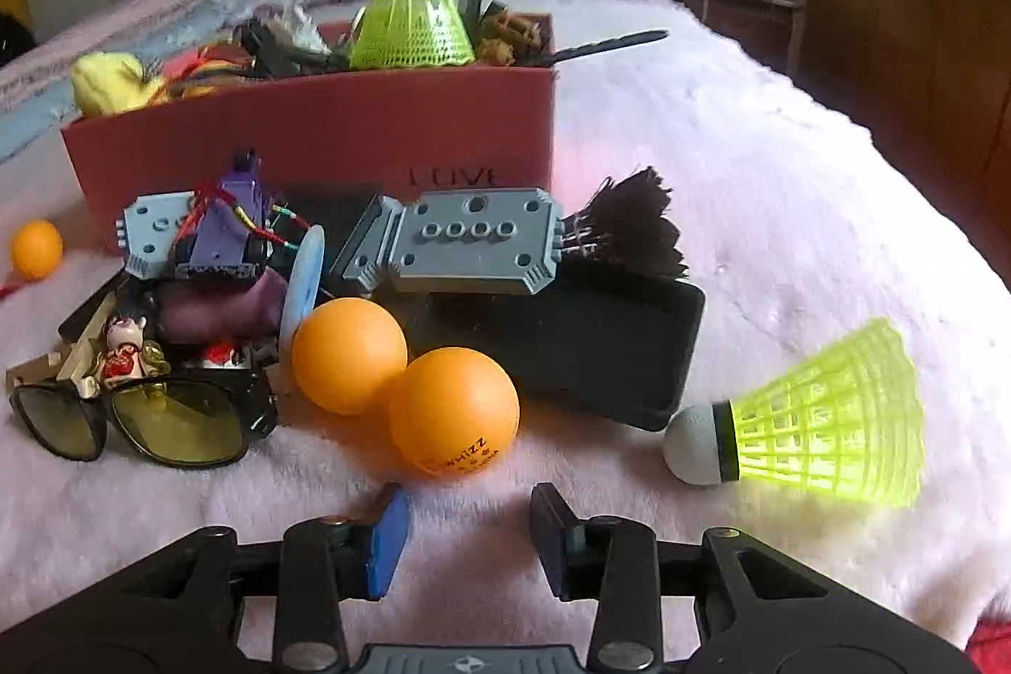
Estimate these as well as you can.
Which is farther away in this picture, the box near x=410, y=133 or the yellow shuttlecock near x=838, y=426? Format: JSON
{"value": "box"}
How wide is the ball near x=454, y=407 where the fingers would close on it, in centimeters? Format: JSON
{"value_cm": 3.7}
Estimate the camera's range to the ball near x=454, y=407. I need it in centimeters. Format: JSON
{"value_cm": 14.5}
